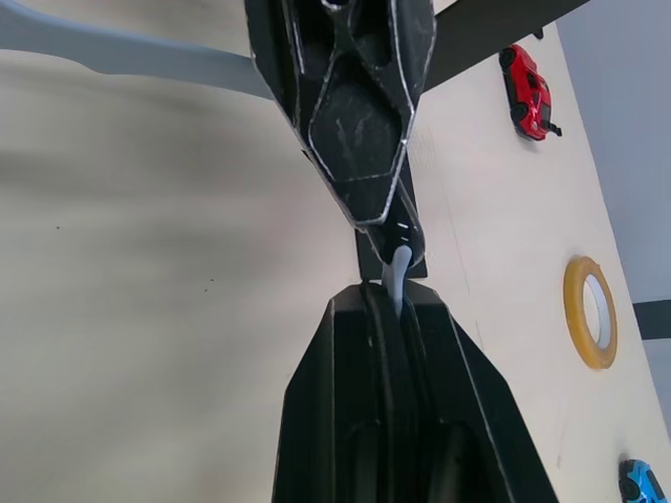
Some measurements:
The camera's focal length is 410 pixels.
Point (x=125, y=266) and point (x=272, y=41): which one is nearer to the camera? point (x=272, y=41)
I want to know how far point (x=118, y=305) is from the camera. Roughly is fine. 129mm
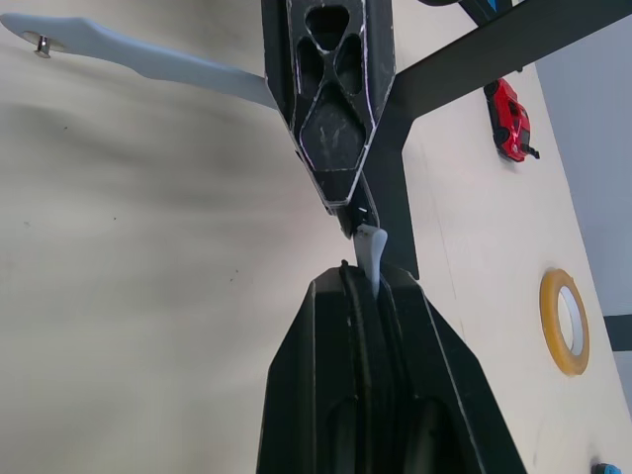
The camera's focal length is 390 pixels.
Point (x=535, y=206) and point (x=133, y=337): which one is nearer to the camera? point (x=133, y=337)
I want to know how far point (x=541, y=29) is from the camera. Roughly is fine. 188mm
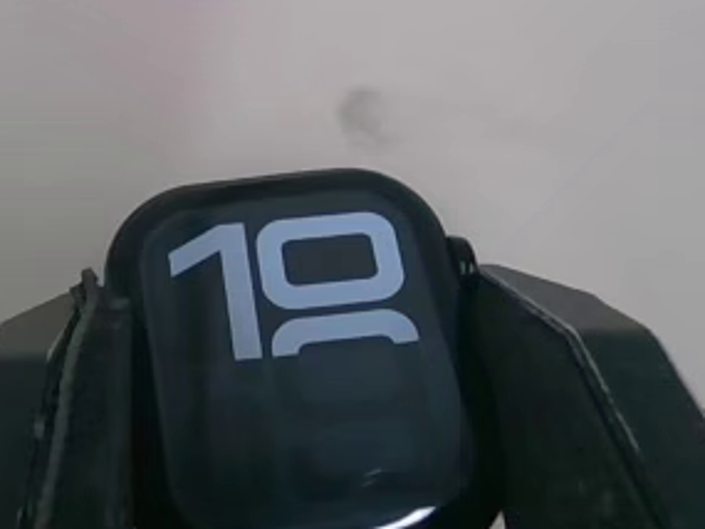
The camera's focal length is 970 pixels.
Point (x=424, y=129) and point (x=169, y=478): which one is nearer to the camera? point (x=169, y=478)
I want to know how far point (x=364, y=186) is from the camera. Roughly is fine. 99mm
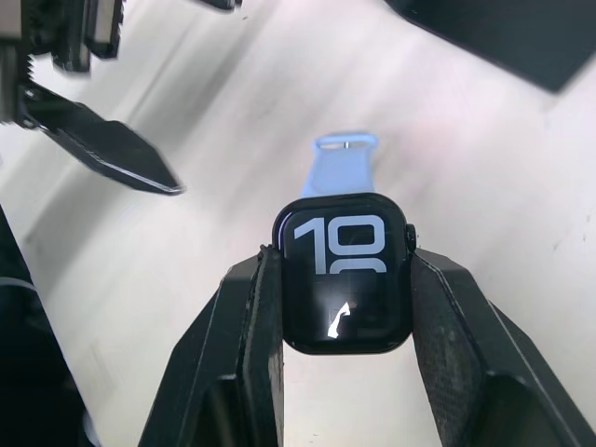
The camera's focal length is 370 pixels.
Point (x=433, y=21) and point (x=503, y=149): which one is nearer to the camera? point (x=503, y=149)
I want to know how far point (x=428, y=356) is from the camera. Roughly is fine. 80mm
